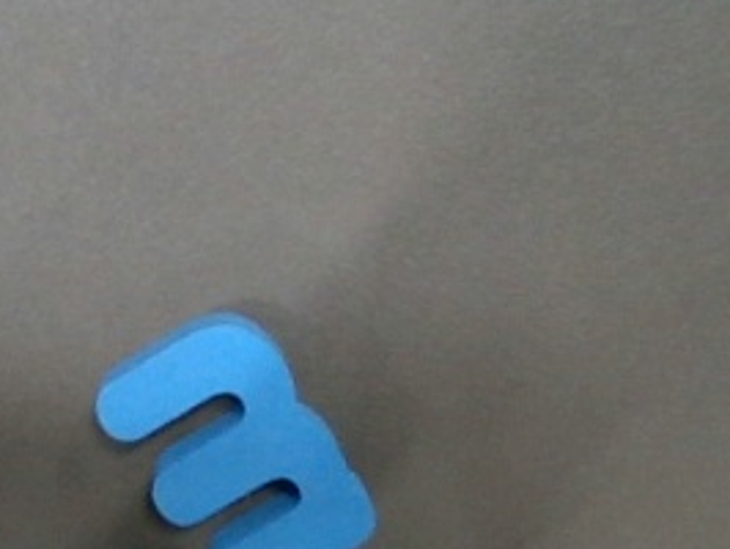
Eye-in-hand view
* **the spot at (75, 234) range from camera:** 5.3 inches
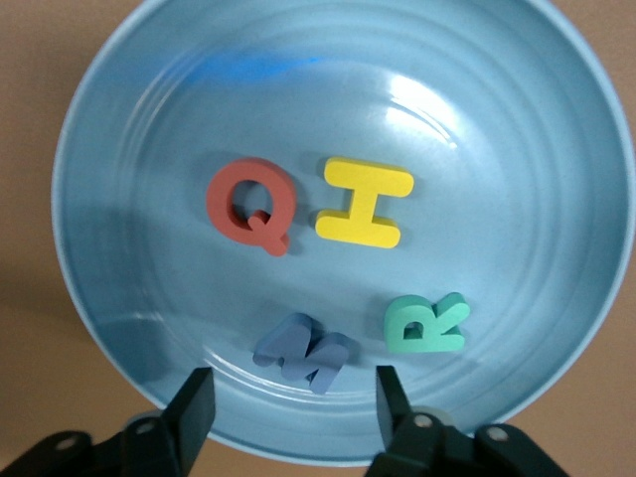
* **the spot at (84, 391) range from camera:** 7.6 inches
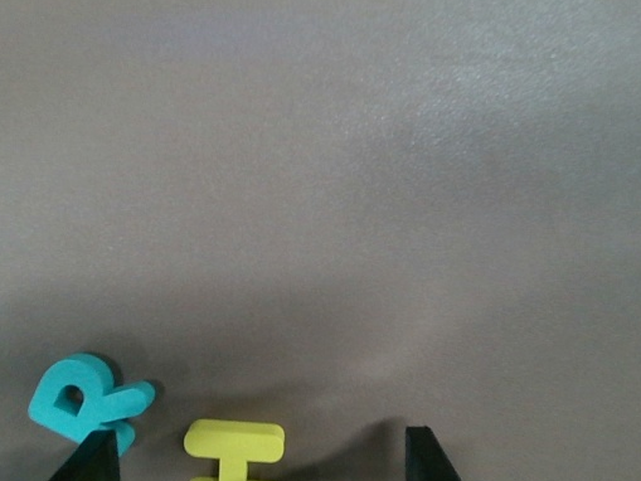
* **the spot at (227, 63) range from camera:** 6.0 inches
